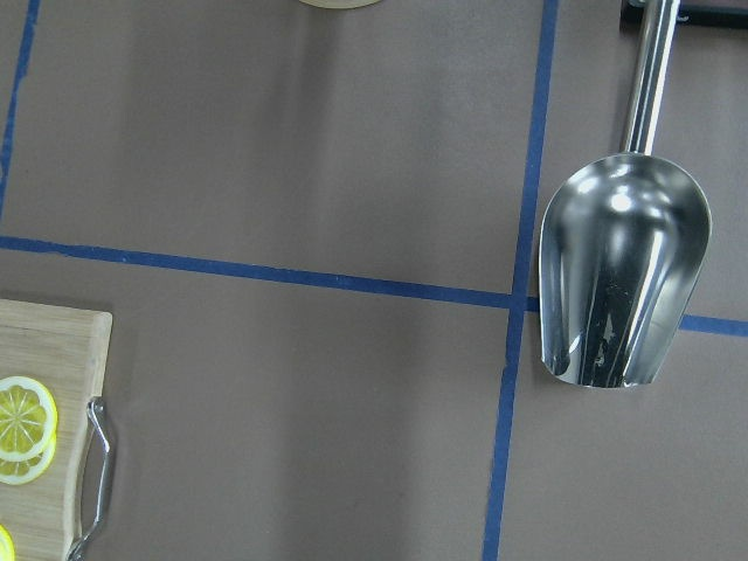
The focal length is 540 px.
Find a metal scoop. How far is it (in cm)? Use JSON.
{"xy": [627, 224], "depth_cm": 32.8}
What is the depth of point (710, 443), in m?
0.35
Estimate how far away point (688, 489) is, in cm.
34.7
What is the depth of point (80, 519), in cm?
38.8
